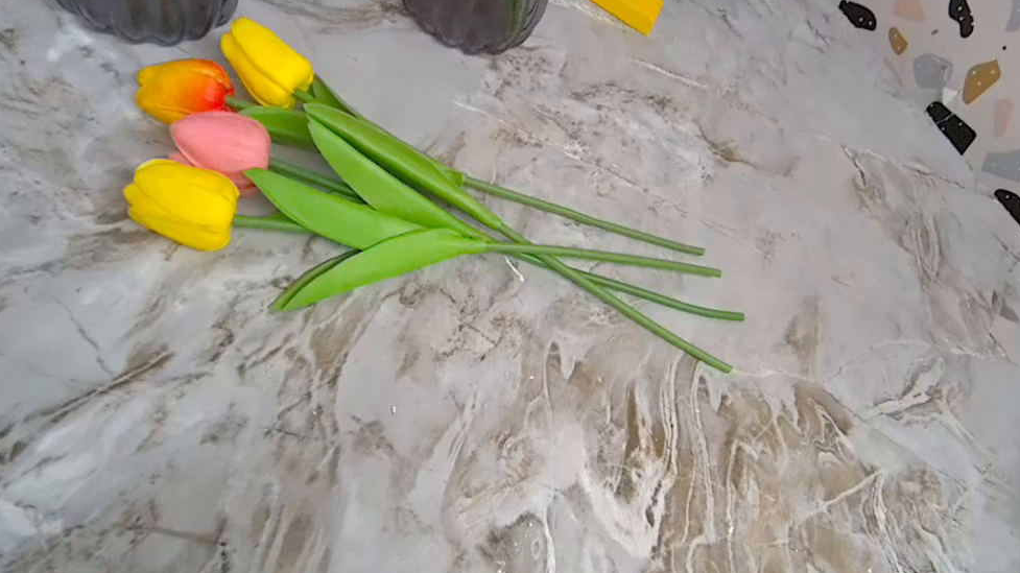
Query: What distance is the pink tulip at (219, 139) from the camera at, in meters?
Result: ~0.320 m
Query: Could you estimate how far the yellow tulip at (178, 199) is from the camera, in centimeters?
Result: ~30.7 cm
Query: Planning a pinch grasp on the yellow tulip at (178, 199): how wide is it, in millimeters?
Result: ~31 mm
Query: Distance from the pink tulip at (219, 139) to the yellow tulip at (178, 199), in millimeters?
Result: ~33 mm
